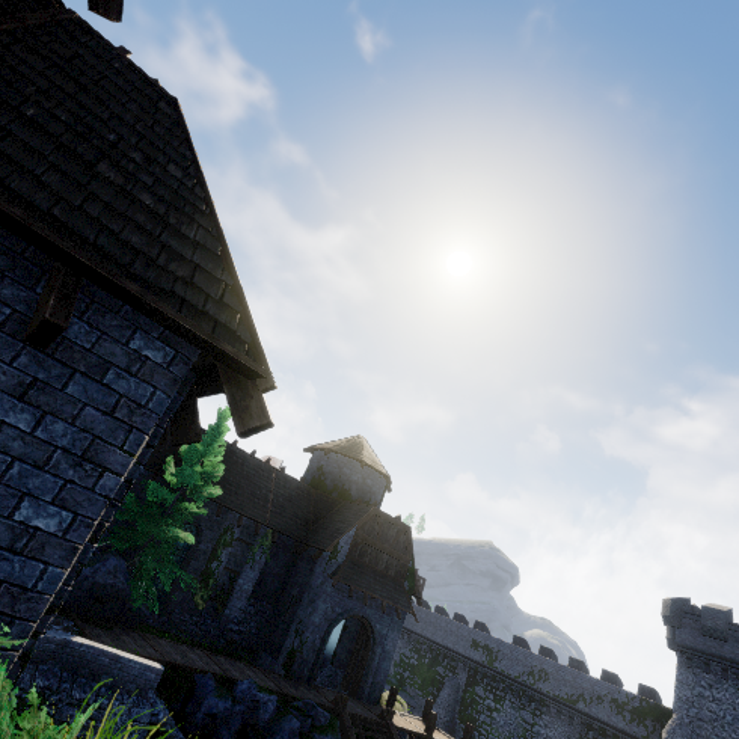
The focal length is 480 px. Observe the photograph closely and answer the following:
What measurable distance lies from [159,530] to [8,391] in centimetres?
1858

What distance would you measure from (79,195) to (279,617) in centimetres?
2687

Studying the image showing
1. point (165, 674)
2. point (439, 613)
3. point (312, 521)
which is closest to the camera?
point (165, 674)

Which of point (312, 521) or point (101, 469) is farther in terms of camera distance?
point (312, 521)

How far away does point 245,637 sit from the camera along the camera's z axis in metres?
25.1

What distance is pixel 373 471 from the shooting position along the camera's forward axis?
31859 millimetres

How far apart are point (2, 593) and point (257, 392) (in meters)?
2.24

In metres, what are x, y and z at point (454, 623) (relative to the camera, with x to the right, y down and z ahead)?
(8.60, 26.07, 51.18)

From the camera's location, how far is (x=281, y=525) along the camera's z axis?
26.9 meters

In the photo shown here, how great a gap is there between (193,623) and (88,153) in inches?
979

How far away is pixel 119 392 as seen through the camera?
3939 millimetres

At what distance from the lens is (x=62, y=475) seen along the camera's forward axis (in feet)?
11.9

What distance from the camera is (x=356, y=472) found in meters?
31.3

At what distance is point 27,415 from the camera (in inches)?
139

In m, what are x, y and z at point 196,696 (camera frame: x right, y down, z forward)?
(-6.32, 11.80, 17.75)

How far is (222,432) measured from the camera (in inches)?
894

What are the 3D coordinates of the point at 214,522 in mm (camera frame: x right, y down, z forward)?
(-8073, 7864, 24998)

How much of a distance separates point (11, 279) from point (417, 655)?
5893 centimetres

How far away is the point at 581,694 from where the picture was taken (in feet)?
131

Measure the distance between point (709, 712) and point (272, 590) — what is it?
2882 cm

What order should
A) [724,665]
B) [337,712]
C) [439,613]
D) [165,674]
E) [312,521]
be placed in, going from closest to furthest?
[165,674] → [337,712] → [312,521] → [724,665] → [439,613]

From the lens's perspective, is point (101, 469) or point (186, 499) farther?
point (186, 499)

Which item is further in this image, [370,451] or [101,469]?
[370,451]
